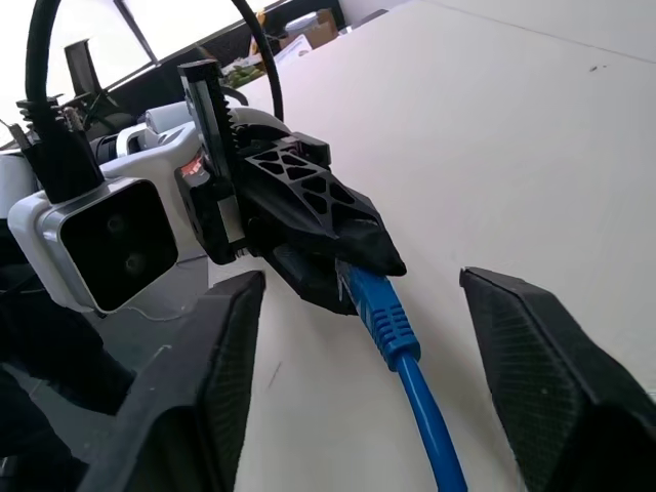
Along the camera's viewing axis, the surface at column 569, row 369 is 0.060 m out.
Along the camera's viewing axis, the surface at column 589, row 48 is 0.342 m out.
Along the camera's viewing axis, the surface at column 577, row 51 is 0.347 m out.
